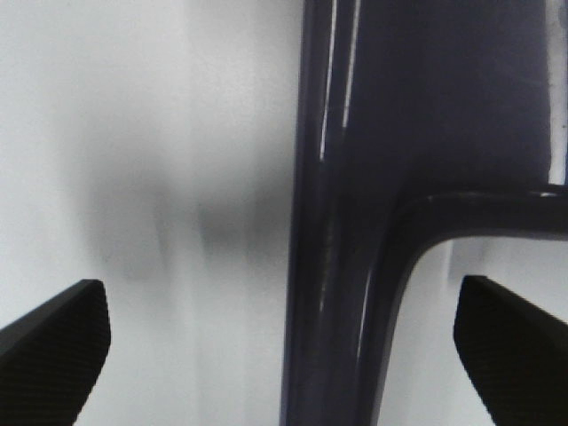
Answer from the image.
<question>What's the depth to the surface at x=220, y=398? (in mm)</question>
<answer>158 mm from the camera.</answer>
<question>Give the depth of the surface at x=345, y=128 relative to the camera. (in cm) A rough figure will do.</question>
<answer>It's roughly 12 cm from the lens.</answer>
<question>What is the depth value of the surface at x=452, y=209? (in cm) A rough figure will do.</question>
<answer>About 13 cm from the camera.</answer>
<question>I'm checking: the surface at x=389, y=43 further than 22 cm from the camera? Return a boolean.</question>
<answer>false</answer>
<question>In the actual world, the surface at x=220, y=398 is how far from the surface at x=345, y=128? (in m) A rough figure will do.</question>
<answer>0.11 m or so.</answer>
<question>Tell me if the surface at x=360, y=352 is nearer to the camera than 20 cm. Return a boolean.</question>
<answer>true</answer>
